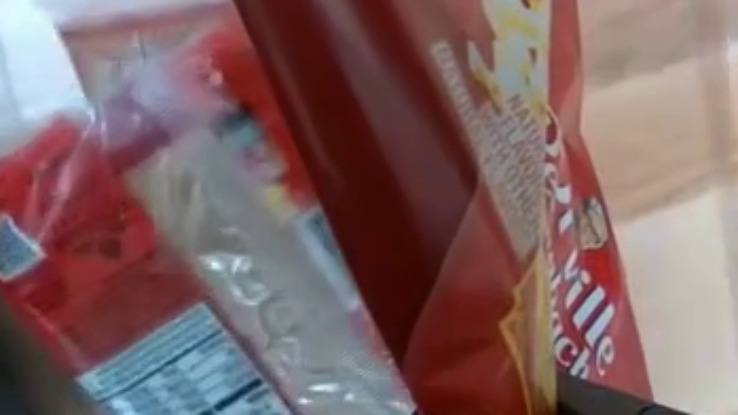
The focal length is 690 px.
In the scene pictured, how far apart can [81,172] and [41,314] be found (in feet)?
0.123

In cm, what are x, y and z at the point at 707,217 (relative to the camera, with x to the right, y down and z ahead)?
(11.2, 0.3, 21.7)

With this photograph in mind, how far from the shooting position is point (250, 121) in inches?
6.91

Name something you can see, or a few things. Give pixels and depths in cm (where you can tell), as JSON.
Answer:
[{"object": "tub", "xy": [185, 348], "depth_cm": 18.4}, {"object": "red popcorn bag", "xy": [466, 191]}]

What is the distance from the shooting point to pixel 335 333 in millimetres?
187

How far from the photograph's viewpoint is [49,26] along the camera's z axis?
17.6 centimetres

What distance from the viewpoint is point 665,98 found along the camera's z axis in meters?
0.208

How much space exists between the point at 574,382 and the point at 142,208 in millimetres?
127

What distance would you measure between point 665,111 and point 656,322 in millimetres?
70

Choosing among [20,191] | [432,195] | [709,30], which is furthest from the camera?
[709,30]

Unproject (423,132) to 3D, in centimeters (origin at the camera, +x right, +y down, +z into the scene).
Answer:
(0.5, -0.7, 6.8)

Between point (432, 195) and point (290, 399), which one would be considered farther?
point (290, 399)

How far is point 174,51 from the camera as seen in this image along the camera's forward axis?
0.175 meters

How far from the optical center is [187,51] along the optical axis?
0.574 feet

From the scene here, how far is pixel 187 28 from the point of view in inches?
6.96

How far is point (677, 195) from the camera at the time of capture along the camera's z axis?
214 mm

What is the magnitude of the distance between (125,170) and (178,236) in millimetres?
20

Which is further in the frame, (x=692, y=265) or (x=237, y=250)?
(x=692, y=265)
